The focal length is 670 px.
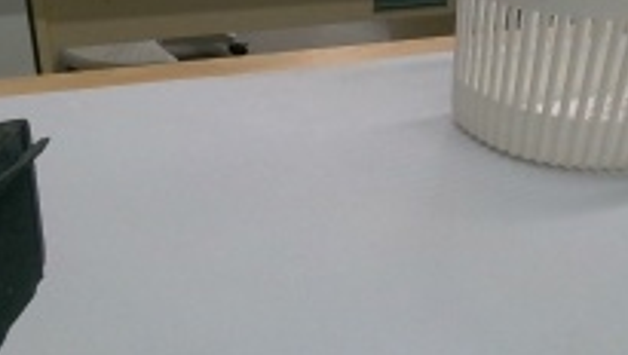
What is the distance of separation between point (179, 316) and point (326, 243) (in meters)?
0.074

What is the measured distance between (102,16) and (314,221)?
125.2 cm

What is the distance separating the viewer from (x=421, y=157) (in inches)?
14.37

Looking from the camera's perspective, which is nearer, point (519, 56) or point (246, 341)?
point (246, 341)

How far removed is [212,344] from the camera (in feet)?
0.773

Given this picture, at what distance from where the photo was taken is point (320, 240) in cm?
29.3

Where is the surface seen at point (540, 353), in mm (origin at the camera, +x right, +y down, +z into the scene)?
(77, 59, 238)

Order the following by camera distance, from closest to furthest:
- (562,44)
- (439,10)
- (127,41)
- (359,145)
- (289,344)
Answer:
1. (289,344)
2. (562,44)
3. (359,145)
4. (127,41)
5. (439,10)

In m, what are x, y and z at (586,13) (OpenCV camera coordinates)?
(0.127, -0.077, 0.311)

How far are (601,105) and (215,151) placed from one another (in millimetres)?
198

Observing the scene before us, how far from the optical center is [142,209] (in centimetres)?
30.9

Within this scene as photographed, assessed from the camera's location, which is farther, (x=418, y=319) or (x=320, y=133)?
(x=320, y=133)

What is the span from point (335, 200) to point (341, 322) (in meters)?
0.084

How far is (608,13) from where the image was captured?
0.308 m

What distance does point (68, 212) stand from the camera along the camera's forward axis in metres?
0.305

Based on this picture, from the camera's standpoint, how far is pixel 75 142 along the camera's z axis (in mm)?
368

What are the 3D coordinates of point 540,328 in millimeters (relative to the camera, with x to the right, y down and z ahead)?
(80, 53, 249)

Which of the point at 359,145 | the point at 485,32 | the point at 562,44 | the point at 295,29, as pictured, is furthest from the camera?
the point at 295,29

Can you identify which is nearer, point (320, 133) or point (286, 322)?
point (286, 322)

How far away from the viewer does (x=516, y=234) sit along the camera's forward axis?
303 millimetres

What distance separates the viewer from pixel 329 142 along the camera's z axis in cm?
37.7

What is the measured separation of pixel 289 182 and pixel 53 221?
11.3cm

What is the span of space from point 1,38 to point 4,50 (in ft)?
0.088
